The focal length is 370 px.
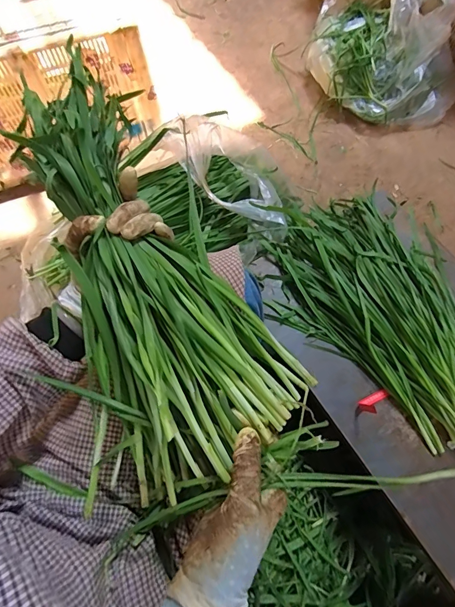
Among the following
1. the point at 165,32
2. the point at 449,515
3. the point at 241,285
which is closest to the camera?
the point at 241,285

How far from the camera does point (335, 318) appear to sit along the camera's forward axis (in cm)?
60.3

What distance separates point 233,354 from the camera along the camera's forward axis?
1.163 feet

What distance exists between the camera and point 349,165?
1094mm

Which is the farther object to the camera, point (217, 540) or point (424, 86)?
point (424, 86)

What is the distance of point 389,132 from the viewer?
1103mm

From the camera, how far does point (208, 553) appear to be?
0.305 meters

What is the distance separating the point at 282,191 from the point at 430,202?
0.553 meters

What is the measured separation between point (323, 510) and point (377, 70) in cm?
112.8

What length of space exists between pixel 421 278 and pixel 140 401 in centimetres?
47.9

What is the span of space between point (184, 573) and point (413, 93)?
122.7 cm

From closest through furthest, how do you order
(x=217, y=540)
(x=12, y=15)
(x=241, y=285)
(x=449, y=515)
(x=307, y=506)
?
(x=217, y=540) < (x=241, y=285) < (x=449, y=515) < (x=307, y=506) < (x=12, y=15)

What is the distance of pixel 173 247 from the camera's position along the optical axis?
1.307 feet

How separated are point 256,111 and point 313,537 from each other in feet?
3.726

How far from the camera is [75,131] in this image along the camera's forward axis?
0.385 metres

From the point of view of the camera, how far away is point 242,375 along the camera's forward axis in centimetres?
35.1

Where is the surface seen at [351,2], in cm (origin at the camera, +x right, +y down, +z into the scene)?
(37.6, -91.4, 107.4)

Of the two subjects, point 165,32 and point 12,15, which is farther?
point 165,32

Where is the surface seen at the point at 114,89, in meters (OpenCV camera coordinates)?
(-0.295, -0.564, 0.971)

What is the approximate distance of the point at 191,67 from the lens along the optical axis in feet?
3.813

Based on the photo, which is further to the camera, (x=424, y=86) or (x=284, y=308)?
(x=424, y=86)

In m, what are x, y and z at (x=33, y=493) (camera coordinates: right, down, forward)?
(-0.203, 0.199, 0.414)

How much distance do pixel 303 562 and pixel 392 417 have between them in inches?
11.36
